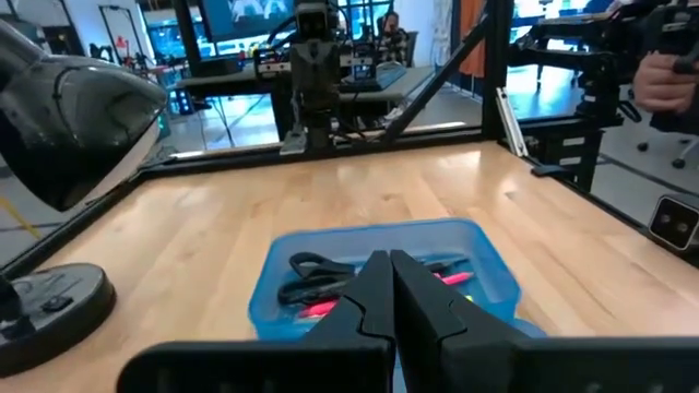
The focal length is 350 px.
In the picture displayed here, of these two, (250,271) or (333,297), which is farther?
(250,271)

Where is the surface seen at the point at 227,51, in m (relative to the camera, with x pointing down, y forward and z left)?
(-0.485, 1.148, 0.407)

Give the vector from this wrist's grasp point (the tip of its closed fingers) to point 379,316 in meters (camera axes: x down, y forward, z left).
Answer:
(0.003, -0.043, 0.005)

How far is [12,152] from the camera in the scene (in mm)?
247

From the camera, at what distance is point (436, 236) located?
383 millimetres

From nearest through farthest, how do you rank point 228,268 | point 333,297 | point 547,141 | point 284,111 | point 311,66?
point 333,297
point 228,268
point 311,66
point 547,141
point 284,111

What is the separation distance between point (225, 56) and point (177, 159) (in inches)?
20.93

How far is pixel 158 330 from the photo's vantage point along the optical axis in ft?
1.086

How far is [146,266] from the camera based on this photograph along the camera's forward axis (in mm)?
433

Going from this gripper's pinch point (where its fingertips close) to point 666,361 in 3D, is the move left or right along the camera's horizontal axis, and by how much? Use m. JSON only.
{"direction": "right", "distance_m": 0.022}

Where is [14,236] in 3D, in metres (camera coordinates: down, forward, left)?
(0.259, 2.519, 2.428)

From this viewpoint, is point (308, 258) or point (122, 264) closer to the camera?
point (308, 258)

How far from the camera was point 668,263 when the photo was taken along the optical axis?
0.337 meters

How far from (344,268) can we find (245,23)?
104.6 cm

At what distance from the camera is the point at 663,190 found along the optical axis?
2096 millimetres

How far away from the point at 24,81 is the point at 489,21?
0.671 metres

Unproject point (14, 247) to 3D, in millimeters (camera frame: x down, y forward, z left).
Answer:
(318, 2370, 2284)

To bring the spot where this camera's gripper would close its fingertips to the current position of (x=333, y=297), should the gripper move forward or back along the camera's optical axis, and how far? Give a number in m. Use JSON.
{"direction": "forward", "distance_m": 0.218}

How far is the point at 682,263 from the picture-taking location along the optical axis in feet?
1.100

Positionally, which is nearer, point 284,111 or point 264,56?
point 264,56

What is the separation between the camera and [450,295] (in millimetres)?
75

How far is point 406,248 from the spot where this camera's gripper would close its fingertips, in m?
0.285

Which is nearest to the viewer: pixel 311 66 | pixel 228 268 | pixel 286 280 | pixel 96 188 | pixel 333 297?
pixel 96 188

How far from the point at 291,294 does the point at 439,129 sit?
22.03 inches

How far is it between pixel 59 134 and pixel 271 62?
13.54 inches

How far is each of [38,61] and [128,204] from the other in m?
0.421

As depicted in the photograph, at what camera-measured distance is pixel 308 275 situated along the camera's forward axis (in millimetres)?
354
